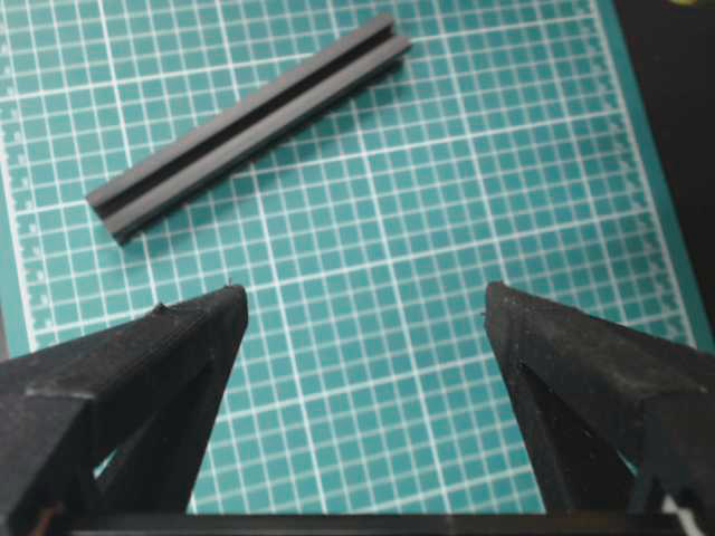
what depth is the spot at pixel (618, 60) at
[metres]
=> 0.332 metres
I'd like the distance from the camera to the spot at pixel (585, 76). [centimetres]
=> 32.8 centimetres
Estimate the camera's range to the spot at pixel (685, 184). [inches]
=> 13.0 inches
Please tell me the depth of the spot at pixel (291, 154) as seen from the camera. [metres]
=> 0.300 metres
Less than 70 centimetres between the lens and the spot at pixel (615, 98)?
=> yes
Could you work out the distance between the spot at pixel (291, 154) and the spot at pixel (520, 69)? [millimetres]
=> 110 millimetres
